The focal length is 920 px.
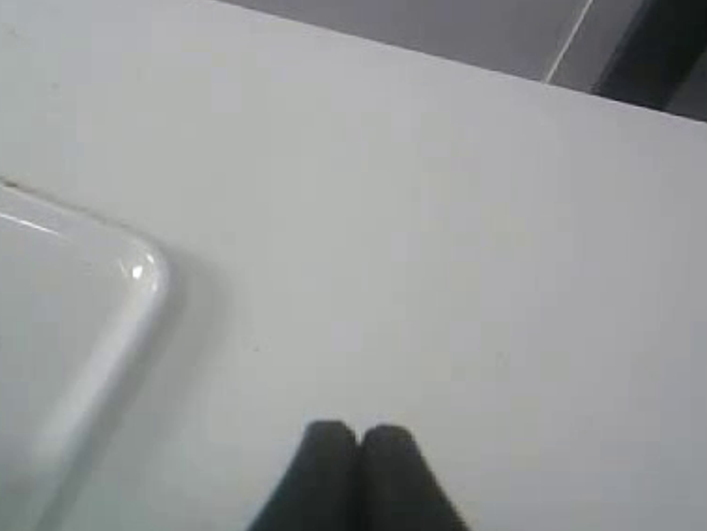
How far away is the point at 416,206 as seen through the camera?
0.481m

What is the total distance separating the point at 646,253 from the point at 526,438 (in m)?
0.145

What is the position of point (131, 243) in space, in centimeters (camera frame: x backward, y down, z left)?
(-41.7, -1.0, 10.0)

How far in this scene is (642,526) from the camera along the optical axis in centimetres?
39.3

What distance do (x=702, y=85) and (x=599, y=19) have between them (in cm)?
12.4

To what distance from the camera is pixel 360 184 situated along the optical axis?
19.00 inches

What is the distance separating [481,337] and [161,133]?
0.193 m

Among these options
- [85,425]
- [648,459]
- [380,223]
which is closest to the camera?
[85,425]

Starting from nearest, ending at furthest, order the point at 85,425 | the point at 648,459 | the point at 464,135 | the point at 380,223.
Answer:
the point at 85,425, the point at 648,459, the point at 380,223, the point at 464,135

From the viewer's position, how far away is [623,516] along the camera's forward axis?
1.293 ft

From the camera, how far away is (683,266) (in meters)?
0.495

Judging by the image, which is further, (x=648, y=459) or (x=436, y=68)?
(x=436, y=68)

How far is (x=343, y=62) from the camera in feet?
1.772

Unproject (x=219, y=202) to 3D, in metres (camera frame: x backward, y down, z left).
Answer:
(-0.455, -0.031, 0.066)

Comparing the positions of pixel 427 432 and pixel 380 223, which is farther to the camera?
pixel 380 223

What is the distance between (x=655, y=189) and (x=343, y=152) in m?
0.183

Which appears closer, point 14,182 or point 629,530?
point 629,530

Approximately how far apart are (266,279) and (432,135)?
0.477 feet

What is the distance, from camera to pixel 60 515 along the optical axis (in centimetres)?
34.5

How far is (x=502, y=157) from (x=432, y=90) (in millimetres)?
61

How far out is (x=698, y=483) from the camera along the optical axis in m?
0.413

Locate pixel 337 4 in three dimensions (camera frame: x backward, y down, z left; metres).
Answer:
(-0.981, -0.279, 0.017)

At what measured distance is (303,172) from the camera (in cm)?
47.9
